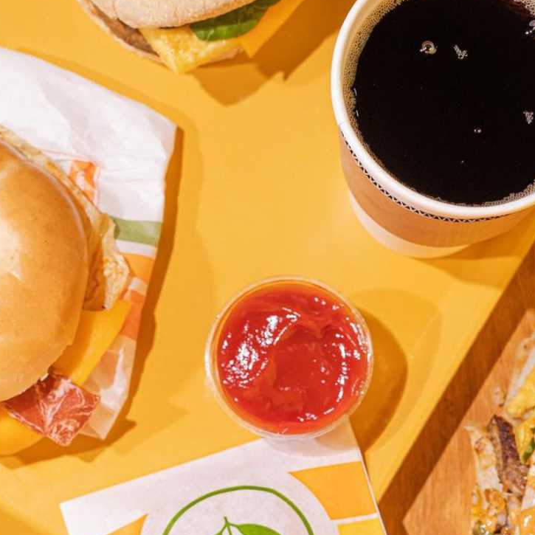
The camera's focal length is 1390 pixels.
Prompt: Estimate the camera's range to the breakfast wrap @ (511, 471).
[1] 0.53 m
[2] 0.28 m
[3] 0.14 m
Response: 1

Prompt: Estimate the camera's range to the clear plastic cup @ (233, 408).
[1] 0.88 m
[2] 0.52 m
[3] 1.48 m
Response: 2

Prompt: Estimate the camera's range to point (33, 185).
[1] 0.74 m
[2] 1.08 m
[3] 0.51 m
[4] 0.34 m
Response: 3

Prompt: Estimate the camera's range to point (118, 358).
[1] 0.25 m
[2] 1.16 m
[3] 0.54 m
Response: 3

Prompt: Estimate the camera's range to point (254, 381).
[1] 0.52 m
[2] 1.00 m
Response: 1

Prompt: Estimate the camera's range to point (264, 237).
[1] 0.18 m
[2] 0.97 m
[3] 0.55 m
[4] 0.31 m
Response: 3

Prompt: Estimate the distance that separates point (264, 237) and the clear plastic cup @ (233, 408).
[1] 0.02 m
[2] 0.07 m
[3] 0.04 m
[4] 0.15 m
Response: 2

